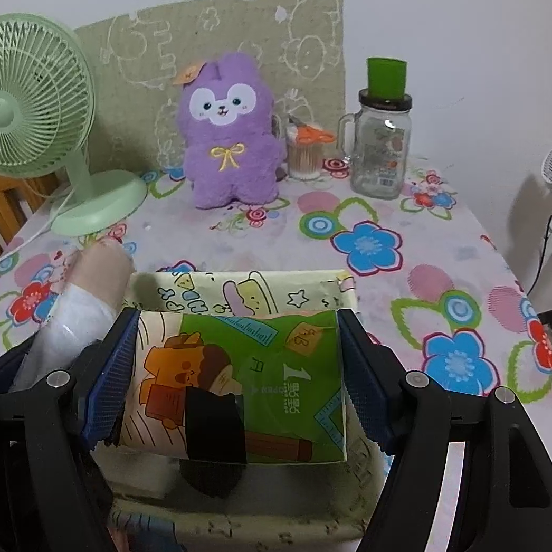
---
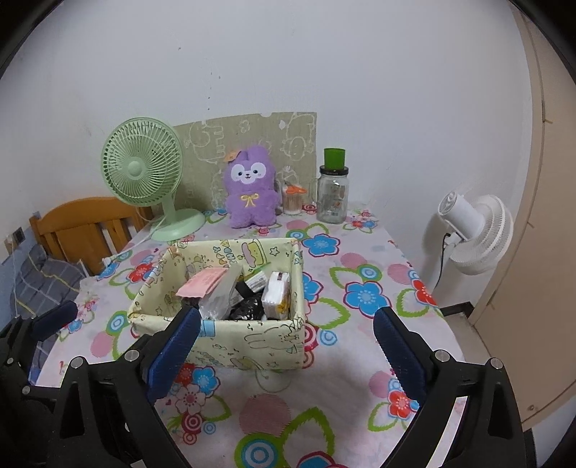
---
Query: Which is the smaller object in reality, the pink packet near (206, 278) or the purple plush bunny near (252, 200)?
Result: the pink packet
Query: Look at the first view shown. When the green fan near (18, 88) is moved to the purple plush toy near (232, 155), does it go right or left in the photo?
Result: right
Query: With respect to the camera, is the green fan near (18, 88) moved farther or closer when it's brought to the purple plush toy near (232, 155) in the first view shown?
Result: farther
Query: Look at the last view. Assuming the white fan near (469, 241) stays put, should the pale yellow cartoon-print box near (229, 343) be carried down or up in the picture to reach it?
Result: up
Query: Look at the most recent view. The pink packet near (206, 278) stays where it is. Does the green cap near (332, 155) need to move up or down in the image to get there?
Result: down
